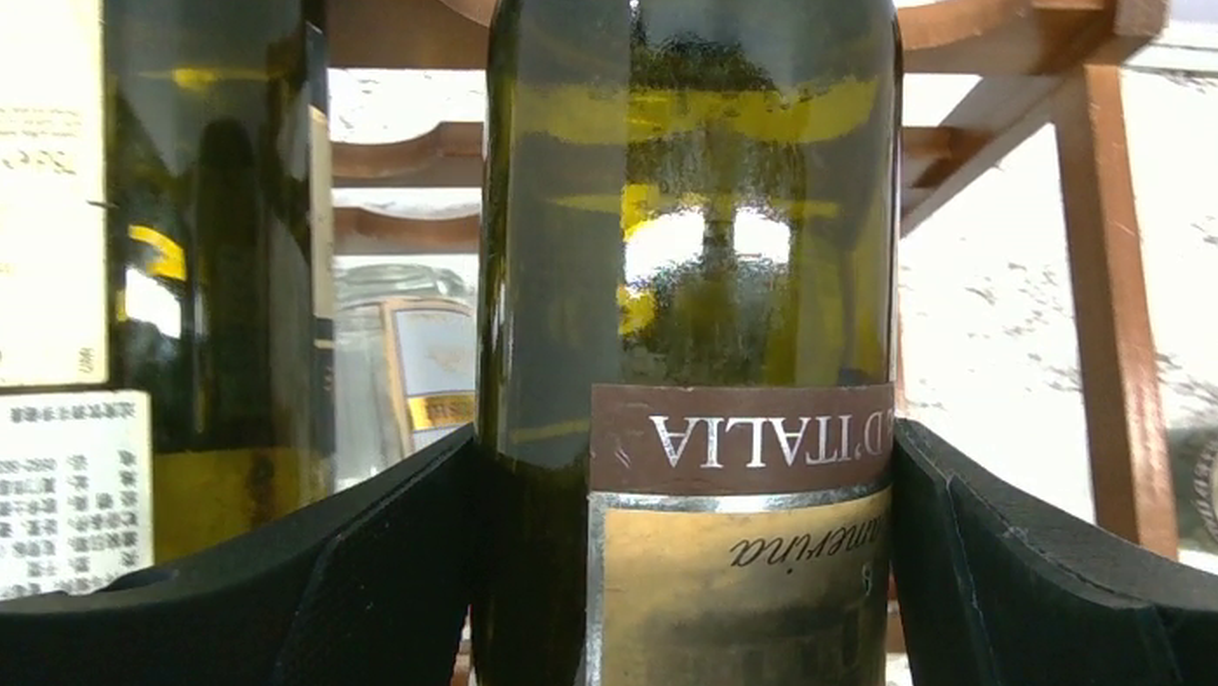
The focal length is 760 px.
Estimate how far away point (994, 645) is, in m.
0.089
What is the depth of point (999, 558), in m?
0.088
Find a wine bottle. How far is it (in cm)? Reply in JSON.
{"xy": [688, 310], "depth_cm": 10.3}
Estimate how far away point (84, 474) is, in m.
0.134
